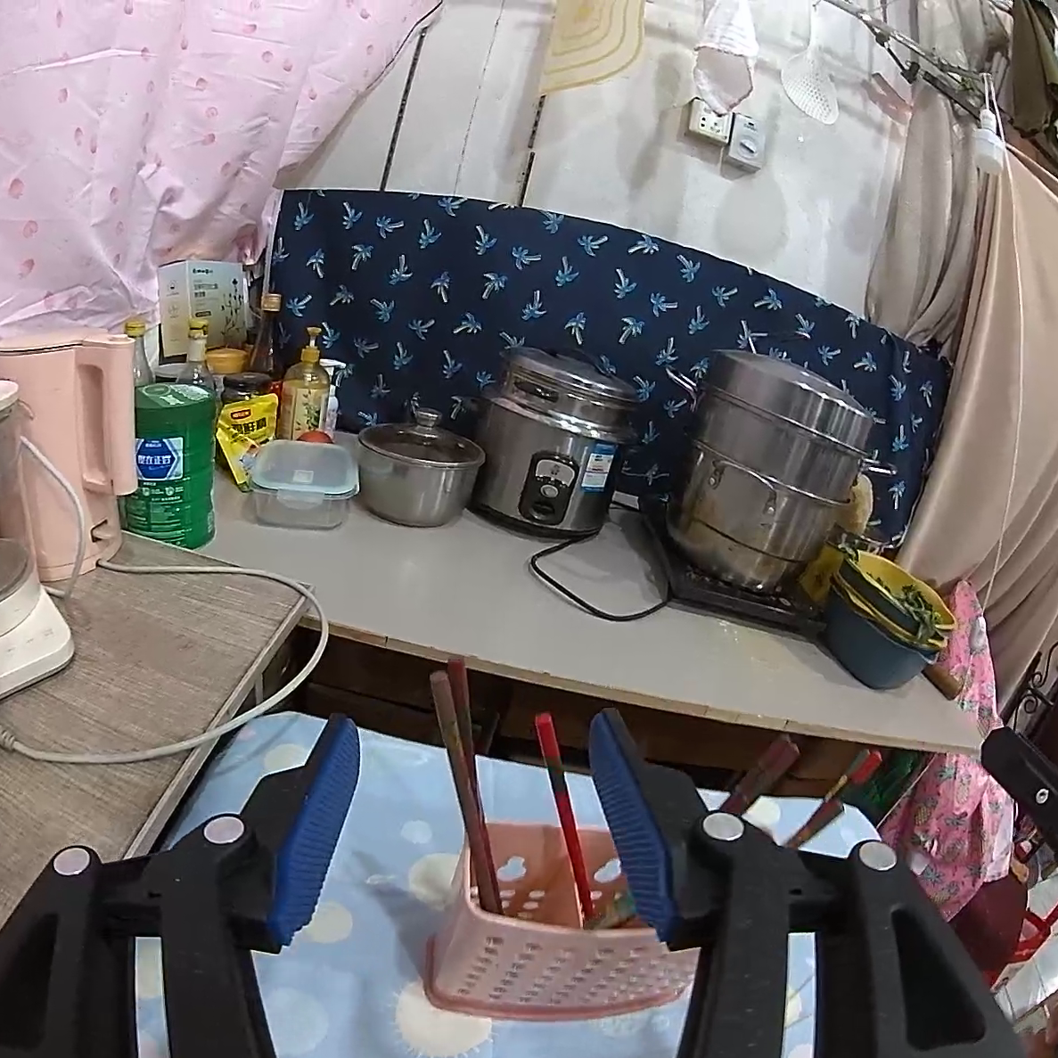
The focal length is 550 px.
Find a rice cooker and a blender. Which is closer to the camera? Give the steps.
Rice cooker: at (556, 432), depth: about 75.2 cm
Blender: at (2, 625), depth: about 32.6 cm
Comparison: 32.6 < 75.2
Answer: blender
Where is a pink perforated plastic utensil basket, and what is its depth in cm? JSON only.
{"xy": [526, 963], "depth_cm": 22.9}
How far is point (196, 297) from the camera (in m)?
0.757
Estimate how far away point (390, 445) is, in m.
0.753
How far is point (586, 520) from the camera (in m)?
0.836
